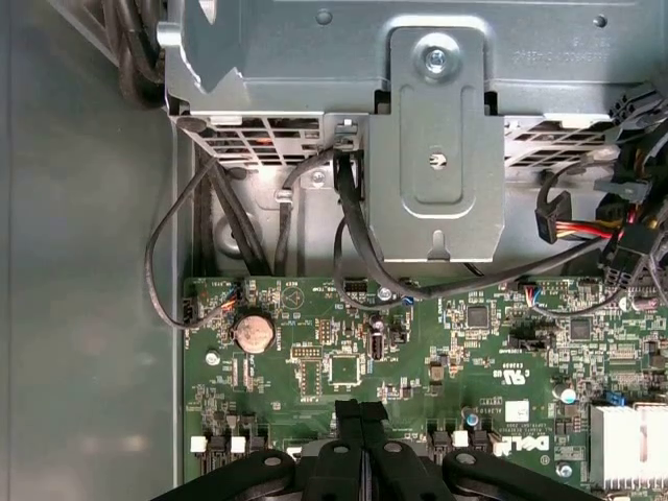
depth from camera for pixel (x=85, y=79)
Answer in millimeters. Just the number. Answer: 143
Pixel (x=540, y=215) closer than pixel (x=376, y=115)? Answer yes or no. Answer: No.
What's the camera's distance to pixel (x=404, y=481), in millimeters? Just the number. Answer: 92
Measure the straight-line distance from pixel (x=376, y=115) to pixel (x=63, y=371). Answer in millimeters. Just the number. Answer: 134
